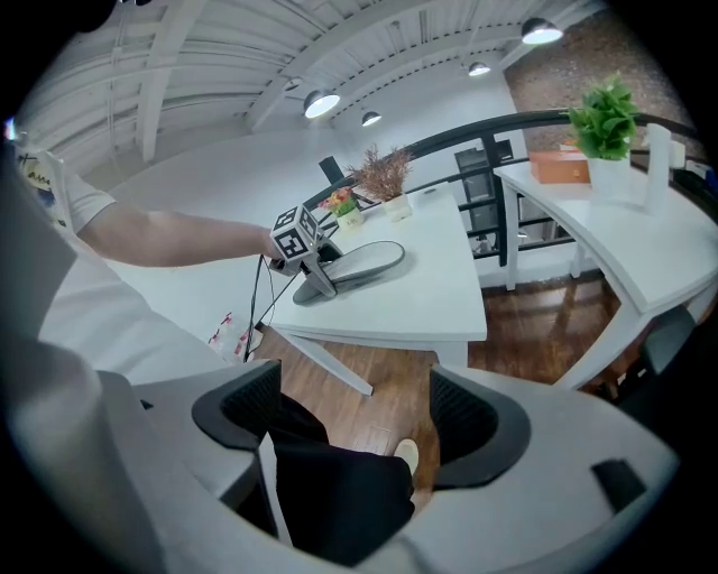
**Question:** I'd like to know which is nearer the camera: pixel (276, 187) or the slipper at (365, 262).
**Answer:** the slipper at (365, 262)

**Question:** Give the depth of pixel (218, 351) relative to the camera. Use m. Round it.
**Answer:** approximately 1.59m

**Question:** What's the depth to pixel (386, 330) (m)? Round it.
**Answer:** approximately 0.28m

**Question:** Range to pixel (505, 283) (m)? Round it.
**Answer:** approximately 1.08m

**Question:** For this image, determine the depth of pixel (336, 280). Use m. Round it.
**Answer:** approximately 0.37m

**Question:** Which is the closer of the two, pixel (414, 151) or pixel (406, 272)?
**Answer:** pixel (406, 272)

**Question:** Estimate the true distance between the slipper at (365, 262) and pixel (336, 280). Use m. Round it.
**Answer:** approximately 0.08m

